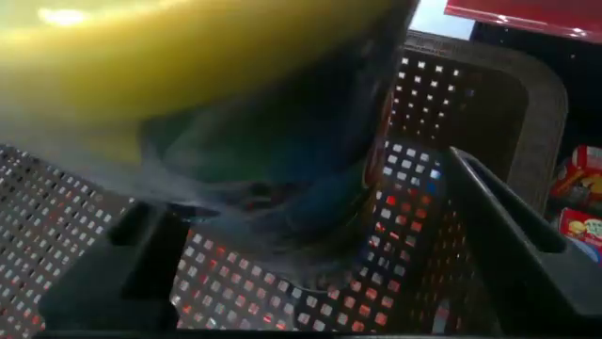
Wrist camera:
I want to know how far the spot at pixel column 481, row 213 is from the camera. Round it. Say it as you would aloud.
ten centimetres

